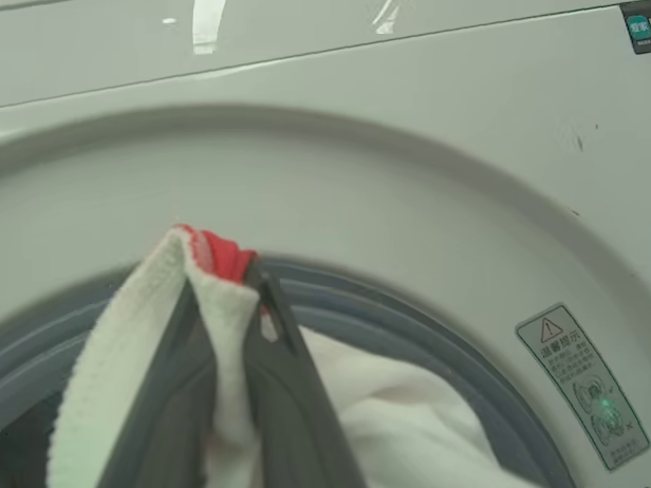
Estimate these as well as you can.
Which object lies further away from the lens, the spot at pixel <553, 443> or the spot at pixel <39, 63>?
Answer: spot at pixel <553, 443>
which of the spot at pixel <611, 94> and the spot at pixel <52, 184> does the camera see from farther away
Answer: spot at pixel <611, 94>
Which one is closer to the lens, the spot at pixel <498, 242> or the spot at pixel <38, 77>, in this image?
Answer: spot at pixel <38, 77>
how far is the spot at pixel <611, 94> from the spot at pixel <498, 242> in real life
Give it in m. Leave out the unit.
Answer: 0.078
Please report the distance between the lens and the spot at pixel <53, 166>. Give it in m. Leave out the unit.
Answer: 0.177
